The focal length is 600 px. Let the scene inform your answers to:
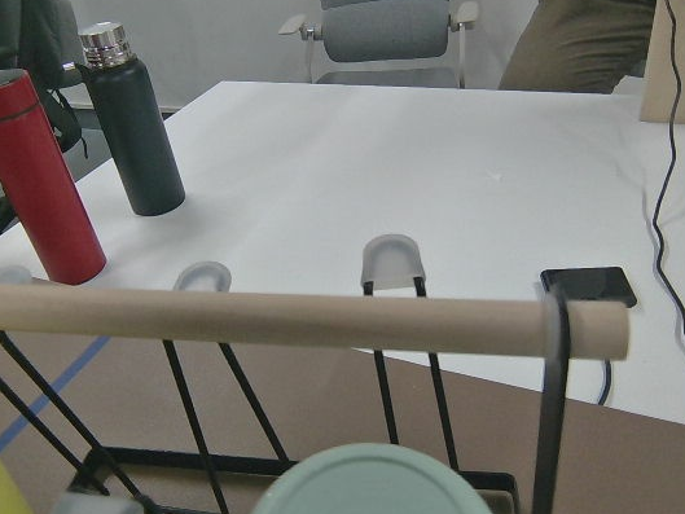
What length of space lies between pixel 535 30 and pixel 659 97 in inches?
12.75

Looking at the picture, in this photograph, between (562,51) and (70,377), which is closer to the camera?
(70,377)

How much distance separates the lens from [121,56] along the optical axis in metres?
0.660

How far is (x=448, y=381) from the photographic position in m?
0.359

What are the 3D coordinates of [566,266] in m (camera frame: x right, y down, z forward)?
(0.219, 0.009, 0.593)

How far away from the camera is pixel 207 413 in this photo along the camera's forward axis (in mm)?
360

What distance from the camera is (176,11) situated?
2494mm

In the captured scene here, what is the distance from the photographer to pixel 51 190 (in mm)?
595

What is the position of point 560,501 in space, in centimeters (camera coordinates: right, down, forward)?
(10.4, 11.7, 29.1)

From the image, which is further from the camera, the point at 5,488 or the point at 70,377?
the point at 70,377

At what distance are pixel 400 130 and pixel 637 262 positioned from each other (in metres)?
0.407

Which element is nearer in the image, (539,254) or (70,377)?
(70,377)

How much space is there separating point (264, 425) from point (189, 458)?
0.401 feet

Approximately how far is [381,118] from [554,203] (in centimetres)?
34.1

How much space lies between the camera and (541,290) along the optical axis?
56.8cm

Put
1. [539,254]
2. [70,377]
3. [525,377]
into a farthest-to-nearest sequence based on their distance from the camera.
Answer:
1. [539,254]
2. [525,377]
3. [70,377]

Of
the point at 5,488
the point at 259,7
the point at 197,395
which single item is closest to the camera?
the point at 5,488

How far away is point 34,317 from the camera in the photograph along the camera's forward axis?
0.555 ft

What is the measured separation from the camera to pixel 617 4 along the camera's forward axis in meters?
1.027

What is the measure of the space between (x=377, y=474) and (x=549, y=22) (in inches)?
41.92

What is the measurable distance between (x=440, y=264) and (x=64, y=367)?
1.196ft

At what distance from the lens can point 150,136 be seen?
2.335ft

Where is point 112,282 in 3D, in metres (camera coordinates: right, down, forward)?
(-0.252, 0.028, 0.654)
